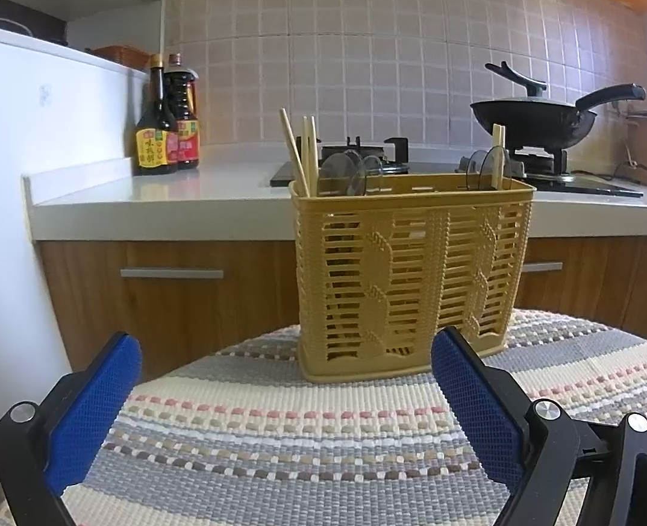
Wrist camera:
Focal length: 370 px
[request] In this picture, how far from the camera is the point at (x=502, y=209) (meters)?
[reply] 0.247 m
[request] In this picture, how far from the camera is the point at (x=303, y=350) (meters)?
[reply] 0.287 m
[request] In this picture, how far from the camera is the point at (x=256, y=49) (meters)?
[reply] 0.872 m
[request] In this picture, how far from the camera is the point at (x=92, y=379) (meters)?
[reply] 0.079 m
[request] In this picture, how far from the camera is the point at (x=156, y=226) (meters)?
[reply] 0.416 m
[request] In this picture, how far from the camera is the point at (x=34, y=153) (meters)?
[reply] 0.403 m
